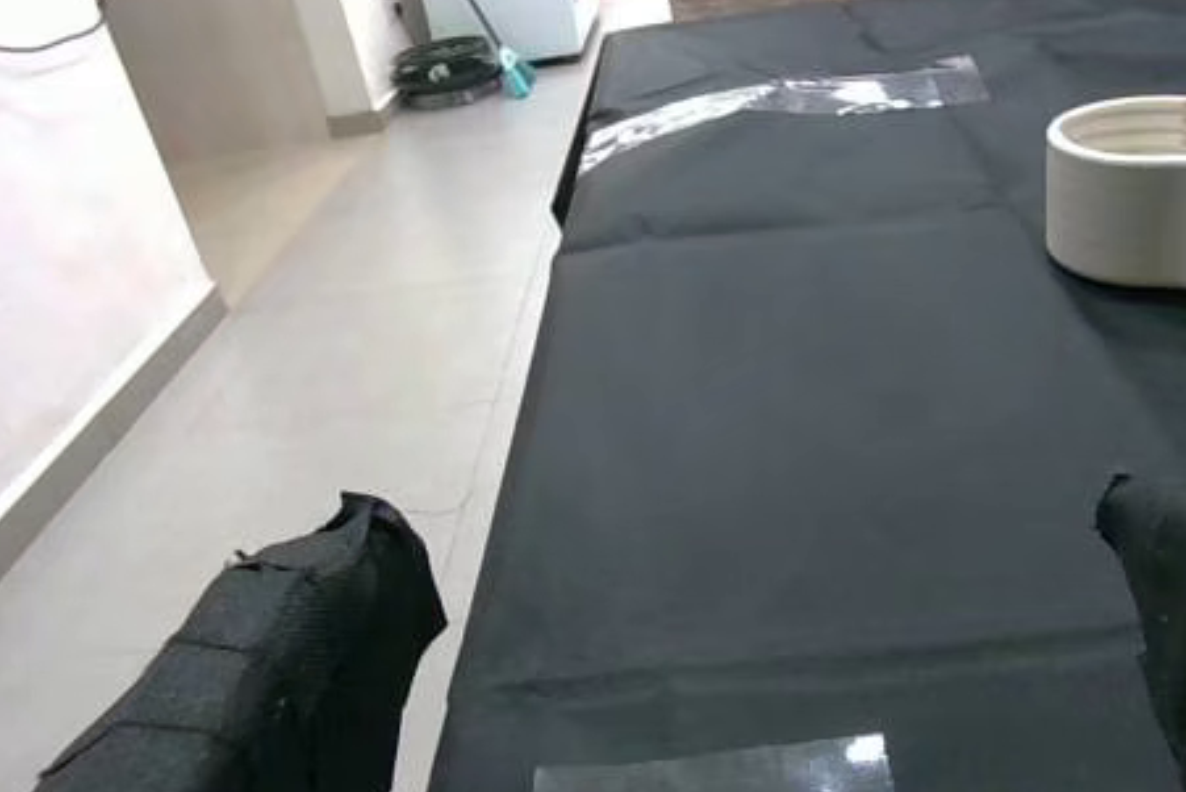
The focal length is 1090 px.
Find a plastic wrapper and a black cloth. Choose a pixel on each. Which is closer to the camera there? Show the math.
Plastic wrapper: pixel (950, 82), depth: about 49.5 cm
Black cloth: pixel (827, 430), depth: about 25.9 cm
Depths: 25.9 < 49.5
Closer: black cloth
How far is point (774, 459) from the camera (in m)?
0.252
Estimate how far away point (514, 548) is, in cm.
23.6
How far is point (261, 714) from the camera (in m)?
0.068
